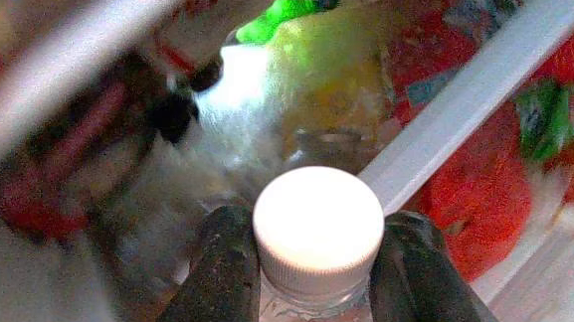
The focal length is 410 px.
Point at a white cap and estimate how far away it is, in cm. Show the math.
Location: (317, 218)
Edges: (307, 167), (333, 294)
Size in the image = sqrt((333 - 307)^2 + (294 - 167)^2) = 130 px
Actual size: about 2.8 cm
Depth = focal length * actual size / size in the image = 410 * 2.8 / 130 = 8.8 cm
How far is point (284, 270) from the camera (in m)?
0.083
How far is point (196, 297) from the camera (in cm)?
6.6
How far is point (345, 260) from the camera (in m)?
0.079
